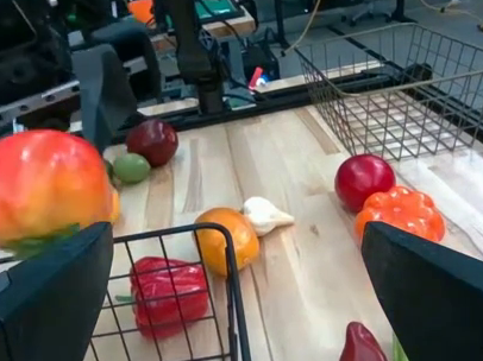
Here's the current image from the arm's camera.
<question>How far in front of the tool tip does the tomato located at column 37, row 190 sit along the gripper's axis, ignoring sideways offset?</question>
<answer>About 7.3 centimeters, forward only.</answer>
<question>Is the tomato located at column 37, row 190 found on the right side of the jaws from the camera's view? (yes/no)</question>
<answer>No</answer>
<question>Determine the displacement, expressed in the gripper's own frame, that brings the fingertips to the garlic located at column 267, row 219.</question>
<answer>Go 5.4 centimeters to the right, 14.7 centimeters down and 30.3 centimeters forward.</answer>
